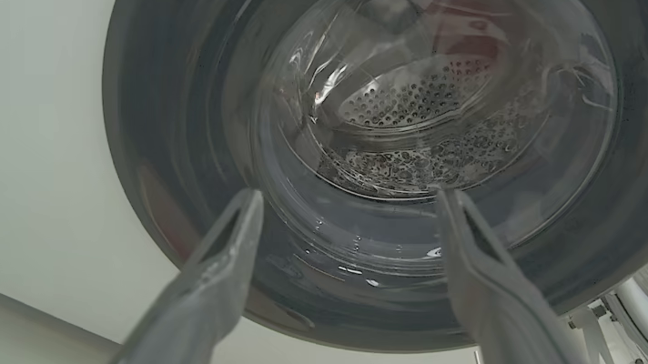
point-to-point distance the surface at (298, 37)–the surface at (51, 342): 45 cm
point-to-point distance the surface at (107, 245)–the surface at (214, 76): 21 cm
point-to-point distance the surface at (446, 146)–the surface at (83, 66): 29 cm
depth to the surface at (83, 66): 30 cm
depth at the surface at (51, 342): 51 cm
